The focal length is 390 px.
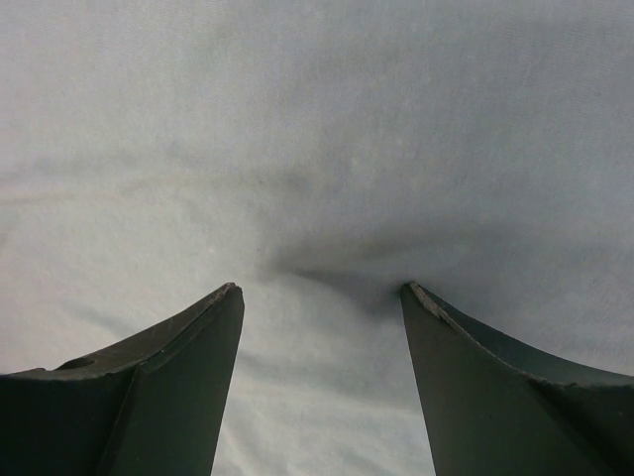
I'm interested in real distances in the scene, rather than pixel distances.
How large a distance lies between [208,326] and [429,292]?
0.07 m

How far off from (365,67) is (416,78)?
0.054 ft

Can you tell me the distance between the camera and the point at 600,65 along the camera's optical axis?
99 mm

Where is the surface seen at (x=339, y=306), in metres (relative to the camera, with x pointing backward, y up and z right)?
(-0.166, -0.027, 0.006)

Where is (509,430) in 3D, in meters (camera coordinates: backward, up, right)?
(-0.064, -0.031, 0.031)

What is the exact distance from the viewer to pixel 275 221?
159 millimetres

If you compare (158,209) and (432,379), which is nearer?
(432,379)

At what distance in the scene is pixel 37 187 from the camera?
0.689 ft

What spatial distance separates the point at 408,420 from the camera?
0.588ft

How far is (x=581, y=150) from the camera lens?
0.11m

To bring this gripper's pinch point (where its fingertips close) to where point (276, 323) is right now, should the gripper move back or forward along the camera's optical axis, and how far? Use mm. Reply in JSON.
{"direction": "forward", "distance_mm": 35}

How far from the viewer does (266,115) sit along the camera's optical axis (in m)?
0.14

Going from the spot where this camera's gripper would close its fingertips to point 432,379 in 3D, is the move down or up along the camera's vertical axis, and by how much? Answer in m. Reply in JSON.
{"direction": "down", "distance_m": 0.021}

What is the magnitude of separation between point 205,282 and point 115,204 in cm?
5.9

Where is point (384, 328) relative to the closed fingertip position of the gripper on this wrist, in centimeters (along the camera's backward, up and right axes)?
(-1.2, -1.7, 2.6)

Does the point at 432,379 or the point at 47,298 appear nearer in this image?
the point at 432,379

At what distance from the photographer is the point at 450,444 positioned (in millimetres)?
95

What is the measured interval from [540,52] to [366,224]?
0.07 meters

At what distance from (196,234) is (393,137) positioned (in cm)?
10.1

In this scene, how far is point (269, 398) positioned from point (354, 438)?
0.161 ft

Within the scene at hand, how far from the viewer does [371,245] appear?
14.8 centimetres

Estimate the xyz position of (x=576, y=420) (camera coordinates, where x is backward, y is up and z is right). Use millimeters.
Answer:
(-52, -24, 34)

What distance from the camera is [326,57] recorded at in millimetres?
124

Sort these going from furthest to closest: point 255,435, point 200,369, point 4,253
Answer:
1. point 4,253
2. point 255,435
3. point 200,369

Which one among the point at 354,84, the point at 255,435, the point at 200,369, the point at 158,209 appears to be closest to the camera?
the point at 200,369

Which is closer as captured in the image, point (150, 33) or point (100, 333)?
point (150, 33)

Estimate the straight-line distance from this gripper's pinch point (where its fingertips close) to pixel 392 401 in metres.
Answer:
0.07
